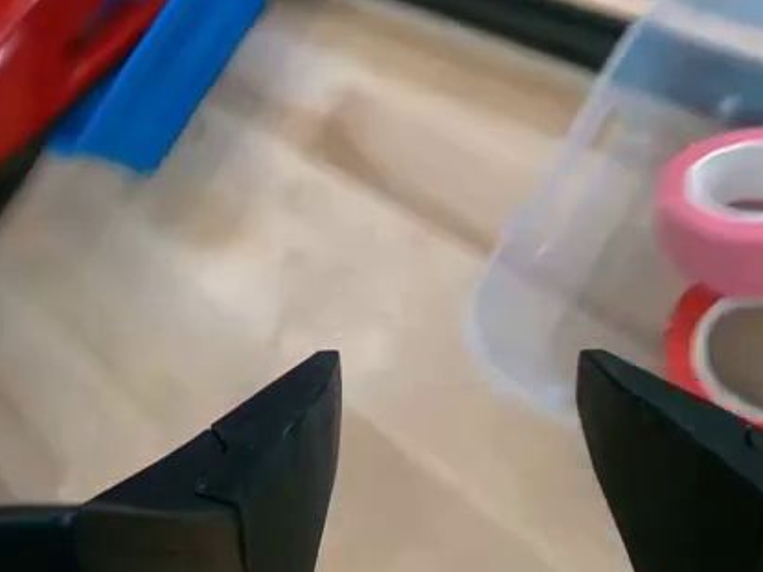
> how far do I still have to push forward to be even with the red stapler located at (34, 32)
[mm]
Approx. 214 mm.
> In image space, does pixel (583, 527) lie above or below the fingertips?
In the image, pixel (583, 527) is below the fingertips.
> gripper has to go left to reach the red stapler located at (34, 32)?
yes
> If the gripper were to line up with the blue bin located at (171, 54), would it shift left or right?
For the blue bin located at (171, 54), it's left.
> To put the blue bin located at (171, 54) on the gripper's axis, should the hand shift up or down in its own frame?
The gripper should go up.
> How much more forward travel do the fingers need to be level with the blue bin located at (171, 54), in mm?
245 mm.
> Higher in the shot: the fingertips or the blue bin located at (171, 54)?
The blue bin located at (171, 54) is higher in the shot.
